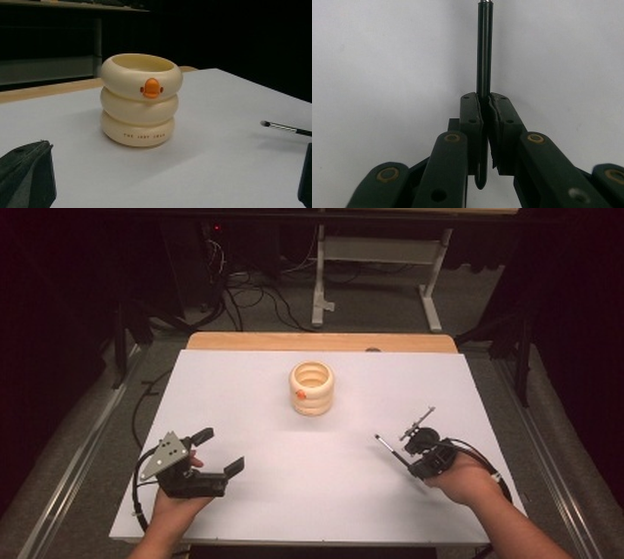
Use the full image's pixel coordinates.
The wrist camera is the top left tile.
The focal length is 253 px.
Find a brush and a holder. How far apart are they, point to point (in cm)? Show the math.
Brush: at (287, 128), depth ≈ 37.7 cm
Holder: at (139, 100), depth ≈ 28.9 cm
Difference across the image ≈ 21.9 cm
Depth difference = 37.7 - 28.9 = 8.8 cm
Straight-line distance = sqrt(difference across the image^2 + depth difference^2) = sqrt(21.9^2 + 8.8^2) = 23.6 cm
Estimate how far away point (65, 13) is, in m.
1.062
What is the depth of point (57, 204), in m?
0.232
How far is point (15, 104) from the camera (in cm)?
39.4
